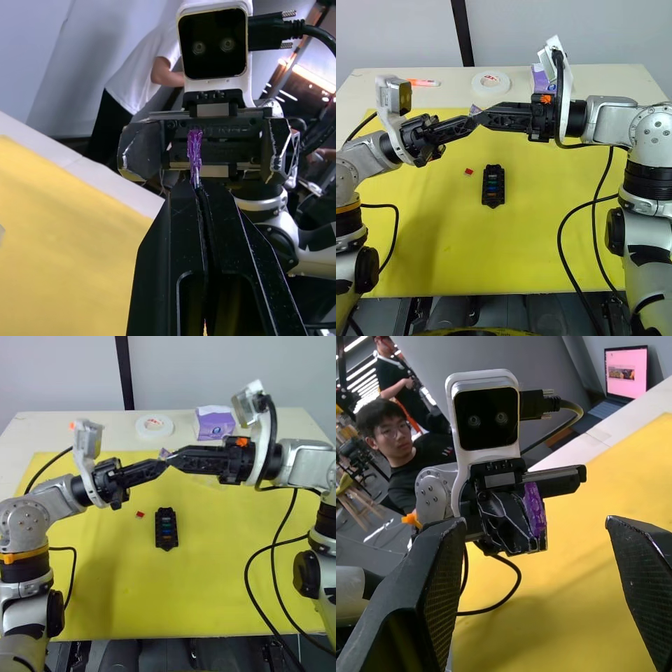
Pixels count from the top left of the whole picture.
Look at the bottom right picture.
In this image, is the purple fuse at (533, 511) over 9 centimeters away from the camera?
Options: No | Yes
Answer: Yes
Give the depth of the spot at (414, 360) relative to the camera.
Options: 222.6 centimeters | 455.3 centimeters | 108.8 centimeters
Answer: 108.8 centimeters
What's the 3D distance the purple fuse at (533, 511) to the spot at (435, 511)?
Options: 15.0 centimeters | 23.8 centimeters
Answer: 15.0 centimeters
